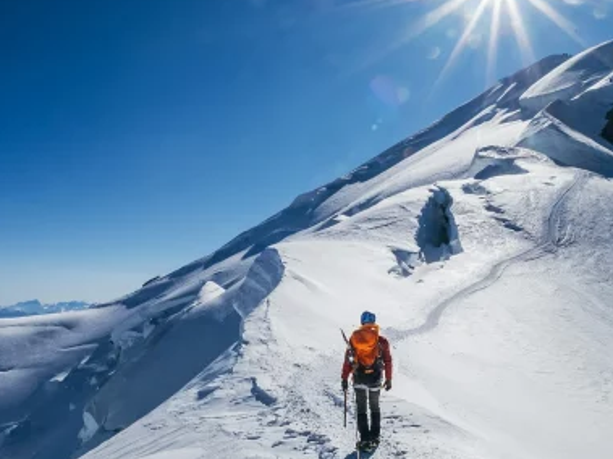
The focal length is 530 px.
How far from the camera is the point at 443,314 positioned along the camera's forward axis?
2052 cm

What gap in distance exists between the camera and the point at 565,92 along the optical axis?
224ft

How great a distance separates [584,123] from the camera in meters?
56.2

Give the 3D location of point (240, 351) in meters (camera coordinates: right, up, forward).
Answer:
(-1.87, -3.43, 14.65)

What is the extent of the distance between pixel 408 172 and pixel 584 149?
1099 inches

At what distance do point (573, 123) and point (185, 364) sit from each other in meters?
47.1

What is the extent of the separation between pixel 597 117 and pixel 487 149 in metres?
14.2

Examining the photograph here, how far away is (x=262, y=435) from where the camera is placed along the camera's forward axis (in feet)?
30.3

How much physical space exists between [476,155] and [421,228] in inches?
731

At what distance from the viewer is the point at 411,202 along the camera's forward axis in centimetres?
4039

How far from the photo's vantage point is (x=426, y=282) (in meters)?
25.4

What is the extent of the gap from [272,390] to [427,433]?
3812mm

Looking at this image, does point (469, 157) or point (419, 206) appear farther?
point (469, 157)

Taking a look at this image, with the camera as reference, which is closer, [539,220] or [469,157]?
[539,220]

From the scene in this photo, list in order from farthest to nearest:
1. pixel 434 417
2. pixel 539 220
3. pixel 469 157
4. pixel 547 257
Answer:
pixel 469 157, pixel 539 220, pixel 547 257, pixel 434 417

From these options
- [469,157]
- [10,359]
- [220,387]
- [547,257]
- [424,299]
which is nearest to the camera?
[220,387]

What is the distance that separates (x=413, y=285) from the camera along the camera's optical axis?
25.0 meters

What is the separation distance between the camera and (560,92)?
225 feet

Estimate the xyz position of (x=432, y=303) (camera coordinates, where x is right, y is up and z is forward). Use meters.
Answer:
(5.09, -3.03, 21.96)

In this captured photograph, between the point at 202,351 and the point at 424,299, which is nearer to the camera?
the point at 424,299

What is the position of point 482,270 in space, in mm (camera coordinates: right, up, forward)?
(8762, -2105, 27234)

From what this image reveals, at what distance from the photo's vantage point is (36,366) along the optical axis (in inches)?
2943

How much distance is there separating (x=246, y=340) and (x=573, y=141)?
44341mm
